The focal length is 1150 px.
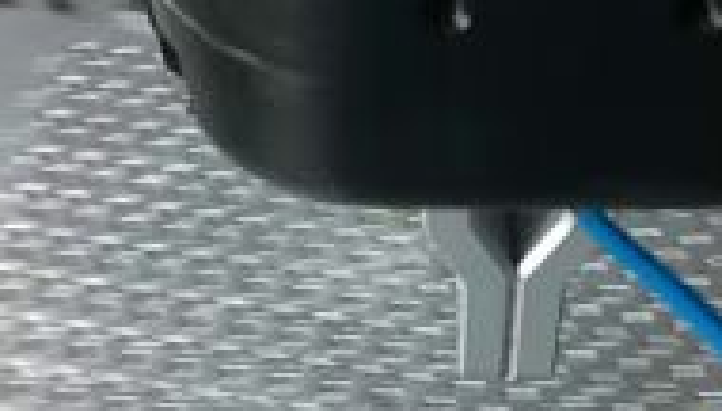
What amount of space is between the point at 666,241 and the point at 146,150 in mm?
225

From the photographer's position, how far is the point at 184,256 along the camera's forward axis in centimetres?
47.8

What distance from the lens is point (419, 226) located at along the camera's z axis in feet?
1.559

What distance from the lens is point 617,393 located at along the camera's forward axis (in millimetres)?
422

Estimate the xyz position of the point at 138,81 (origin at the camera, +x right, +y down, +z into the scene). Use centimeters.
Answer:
(-10.0, -5.5, 53.2)

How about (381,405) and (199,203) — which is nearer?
(381,405)

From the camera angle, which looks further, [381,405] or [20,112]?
[20,112]

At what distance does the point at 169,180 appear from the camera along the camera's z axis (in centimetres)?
50.0

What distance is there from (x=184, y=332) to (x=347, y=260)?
0.071 meters

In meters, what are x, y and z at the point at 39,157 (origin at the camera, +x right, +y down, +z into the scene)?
(-0.139, -0.020, 0.514)

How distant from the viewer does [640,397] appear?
420 millimetres

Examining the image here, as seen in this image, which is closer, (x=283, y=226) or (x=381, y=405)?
(x=381, y=405)

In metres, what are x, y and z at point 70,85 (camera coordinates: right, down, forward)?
(-0.131, -0.053, 0.536)

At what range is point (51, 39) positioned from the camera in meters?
0.553

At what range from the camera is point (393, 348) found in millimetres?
444

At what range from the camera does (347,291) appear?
1.509 ft

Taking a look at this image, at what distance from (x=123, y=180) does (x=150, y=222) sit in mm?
26

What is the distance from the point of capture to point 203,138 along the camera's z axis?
51.2cm

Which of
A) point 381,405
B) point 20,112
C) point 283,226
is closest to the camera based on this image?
point 381,405

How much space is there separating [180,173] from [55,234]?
0.189 ft

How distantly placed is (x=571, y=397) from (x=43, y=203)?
0.779ft

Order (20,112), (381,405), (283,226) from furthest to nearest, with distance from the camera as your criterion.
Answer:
(20,112), (283,226), (381,405)

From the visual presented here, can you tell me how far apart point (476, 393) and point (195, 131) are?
17.7 centimetres
